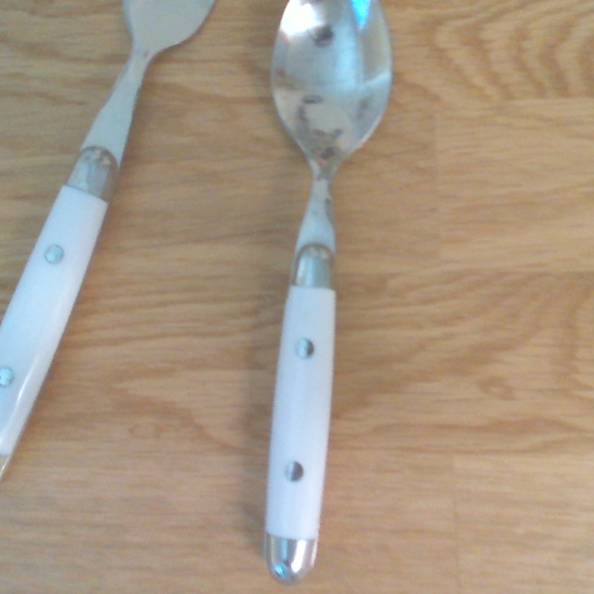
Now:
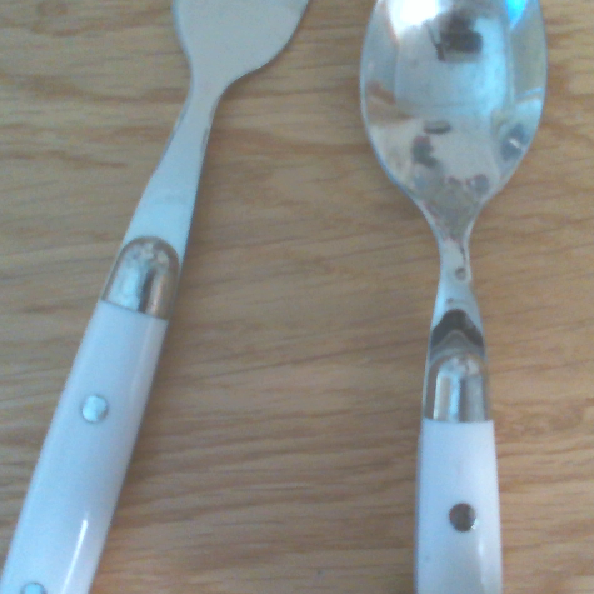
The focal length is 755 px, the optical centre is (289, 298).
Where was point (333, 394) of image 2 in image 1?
[219, 264]
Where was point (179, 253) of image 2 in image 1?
[118, 159]
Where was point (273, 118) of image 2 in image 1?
[188, 77]
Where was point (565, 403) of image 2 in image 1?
[374, 275]
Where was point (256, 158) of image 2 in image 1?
[176, 103]
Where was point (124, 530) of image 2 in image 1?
[70, 350]
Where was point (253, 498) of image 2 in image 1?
[161, 331]
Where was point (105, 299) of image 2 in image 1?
[66, 183]
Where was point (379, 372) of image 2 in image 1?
[251, 250]
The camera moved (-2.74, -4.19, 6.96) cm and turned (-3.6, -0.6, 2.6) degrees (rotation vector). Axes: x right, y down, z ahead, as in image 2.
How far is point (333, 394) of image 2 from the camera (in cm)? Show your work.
Same point in image 1: (219, 264)
Lens distortion: small
Without the rotation = (219, 264) rotated by (3.6, 0.6, -2.6) degrees = (224, 219)
Disparity in y = 219 - 394 = -175 px
Pixels from centre = 219 - 298 = -79 px
Depth = (focal length * move down - pixels from centre * move ahead) / disparity = (755 * (-4.19) - (-79) * 6.96) / (-175) = (-3163.45 - (-549.84)) / (-175) = -2613.61 / (-175) = 14.9 cm
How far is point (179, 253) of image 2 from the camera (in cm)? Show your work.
Same point in image 1: (118, 159)
Lens distortion: small
Without the rotation = (118, 159) rotated by (3.6, 0.6, -2.6) degrees = (117, 118)
Disparity in y = 118 - 253 = -135 px
Pixels from centre = 118 - 298 = -180 px
Depth = (focal length * move down - pixels from centre * move ahead) / disparity = (755 * (-4.19) - (-180) * 6.96) / (-135) = (-3163.45 - (-1252.8)) / (-135) = -1910.65 / (-135) = 14.2 cm
